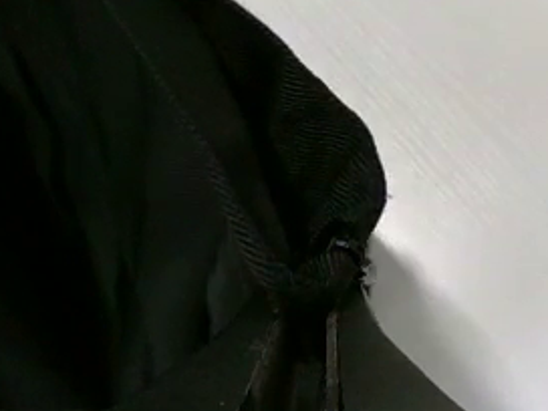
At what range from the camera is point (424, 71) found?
0.481 m

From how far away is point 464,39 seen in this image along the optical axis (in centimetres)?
48.0

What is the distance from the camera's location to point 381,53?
0.489m

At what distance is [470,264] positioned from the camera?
44.7 cm

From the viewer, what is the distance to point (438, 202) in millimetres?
459

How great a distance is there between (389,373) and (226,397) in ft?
0.064

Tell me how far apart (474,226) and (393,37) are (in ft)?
0.428

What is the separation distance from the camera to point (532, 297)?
1.431ft

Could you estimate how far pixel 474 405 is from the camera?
0.429 m

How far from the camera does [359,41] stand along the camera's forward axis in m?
0.493

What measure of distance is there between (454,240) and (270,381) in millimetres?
377

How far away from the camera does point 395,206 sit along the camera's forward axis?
1.520 ft

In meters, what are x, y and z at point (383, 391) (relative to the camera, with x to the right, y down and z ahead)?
(0.012, 0.020, 0.086)

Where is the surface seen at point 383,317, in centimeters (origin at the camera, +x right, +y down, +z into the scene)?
(6.3, 6.3, 45.0)

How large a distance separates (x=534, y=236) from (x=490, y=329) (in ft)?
0.194

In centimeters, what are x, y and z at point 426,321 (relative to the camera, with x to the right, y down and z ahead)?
(8.6, 6.5, 44.5)
